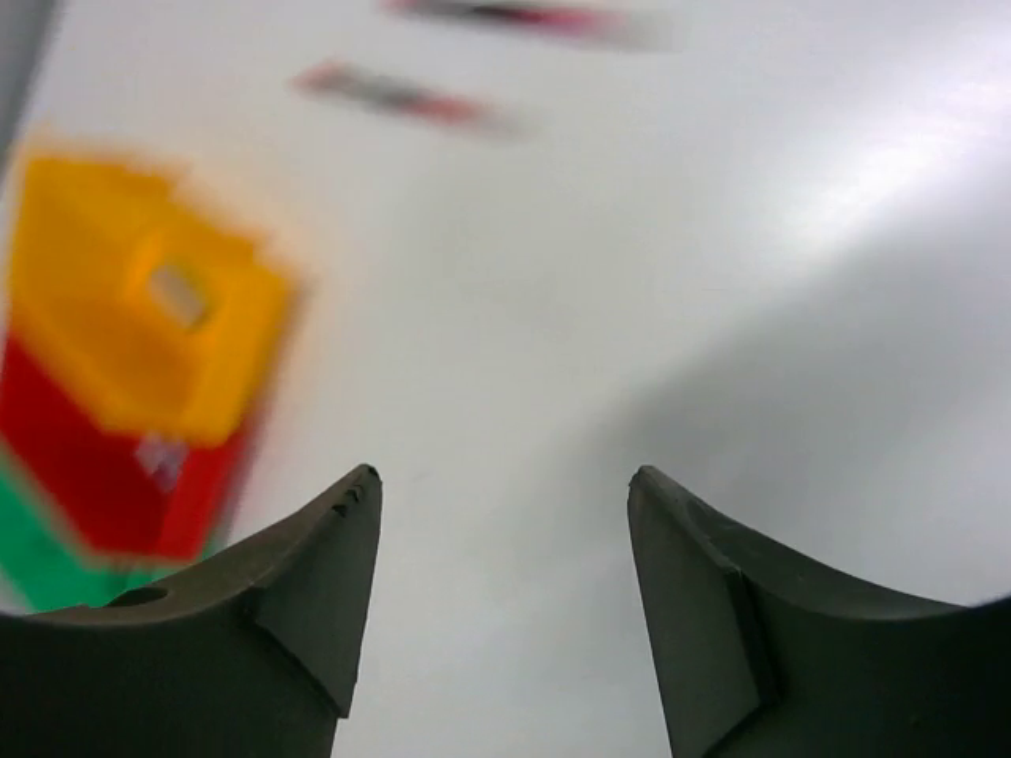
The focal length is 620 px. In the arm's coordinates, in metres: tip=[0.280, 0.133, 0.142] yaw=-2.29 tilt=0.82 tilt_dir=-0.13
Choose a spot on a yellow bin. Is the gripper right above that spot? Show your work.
Yellow bin: at (152, 308)
Going straight down, the gripper lands at: (684, 378)
Offset right in the image ≈ -0.395 m
Offset up in the image ≈ 0.023 m
Image right, in the arm's axes = (cos(yaw), sin(yaw)) = (cos(-2.29), sin(-2.29)) = (-0.659, -0.752)
Image up, in the arm's axes = (-sin(yaw), cos(yaw)) = (0.752, -0.659)
Move = offset right * image right + offset up * image up = -0.395 * (-0.659, -0.752) + 0.023 * (0.752, -0.659) = (0.278, 0.282) m
New position = tip + move = (0.280, 0.133) + (0.278, 0.282) = (0.558, 0.415) m
Distance to move = sqrt(0.278^2 + 0.282^2) = 0.396 m
Lined up (within 0.02 m)? 0.396 >= 0.02, so no
